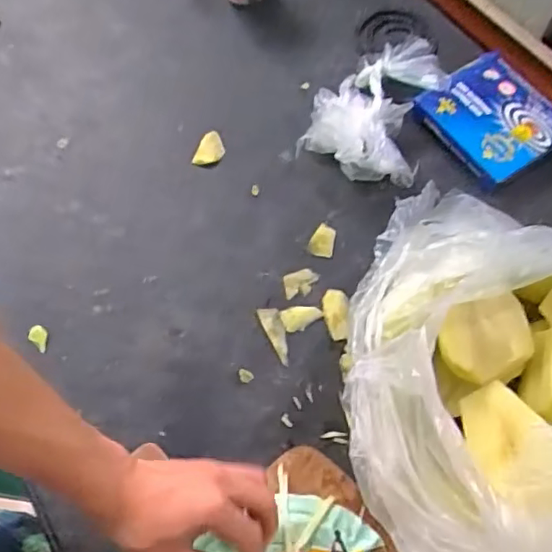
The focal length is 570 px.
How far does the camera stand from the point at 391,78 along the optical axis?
0.744 m

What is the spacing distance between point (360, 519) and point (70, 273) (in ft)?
1.255

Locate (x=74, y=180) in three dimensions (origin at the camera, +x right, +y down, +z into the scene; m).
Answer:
(-0.243, -0.115, 0.682)

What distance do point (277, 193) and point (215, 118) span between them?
0.174 meters

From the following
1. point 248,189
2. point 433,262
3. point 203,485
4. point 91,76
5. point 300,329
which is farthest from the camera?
point 91,76

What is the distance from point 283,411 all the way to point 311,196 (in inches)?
9.85

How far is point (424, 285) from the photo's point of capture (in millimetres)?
468

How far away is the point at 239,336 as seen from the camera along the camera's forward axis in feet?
1.958

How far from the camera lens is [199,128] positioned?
734 mm

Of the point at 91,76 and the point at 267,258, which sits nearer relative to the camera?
the point at 267,258

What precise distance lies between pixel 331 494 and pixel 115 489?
7.85 inches

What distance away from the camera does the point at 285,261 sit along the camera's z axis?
0.640 meters

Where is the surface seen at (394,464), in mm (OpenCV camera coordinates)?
(86, 137, 412)

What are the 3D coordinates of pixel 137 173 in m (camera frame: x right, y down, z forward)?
(-0.167, -0.124, 0.683)

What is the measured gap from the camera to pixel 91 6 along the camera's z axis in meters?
0.851

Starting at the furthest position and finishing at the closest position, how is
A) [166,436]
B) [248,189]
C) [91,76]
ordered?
[91,76]
[248,189]
[166,436]

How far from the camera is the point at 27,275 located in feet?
1.971

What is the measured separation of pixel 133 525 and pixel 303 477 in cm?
16.8

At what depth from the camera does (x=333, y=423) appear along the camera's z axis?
560mm

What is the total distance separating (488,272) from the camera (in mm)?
455

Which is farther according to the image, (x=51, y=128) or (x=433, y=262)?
(x=51, y=128)

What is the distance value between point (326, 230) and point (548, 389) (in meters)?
0.288

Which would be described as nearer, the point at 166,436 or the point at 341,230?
the point at 166,436
